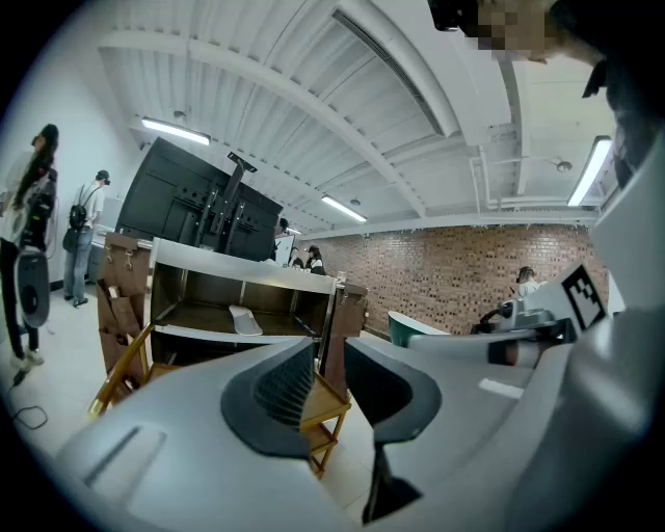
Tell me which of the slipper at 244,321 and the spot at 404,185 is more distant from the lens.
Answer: My answer is the spot at 404,185.
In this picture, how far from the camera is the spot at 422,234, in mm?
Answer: I'd say 2951 millimeters.
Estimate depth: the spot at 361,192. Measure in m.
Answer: I'd say 2.761 meters.
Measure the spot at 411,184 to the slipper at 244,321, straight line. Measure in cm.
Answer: approx 277.7 centimeters
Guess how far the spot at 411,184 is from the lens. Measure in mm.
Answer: 2217 millimeters from the camera.
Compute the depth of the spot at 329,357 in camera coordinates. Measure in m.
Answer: 0.734 meters, roughly.
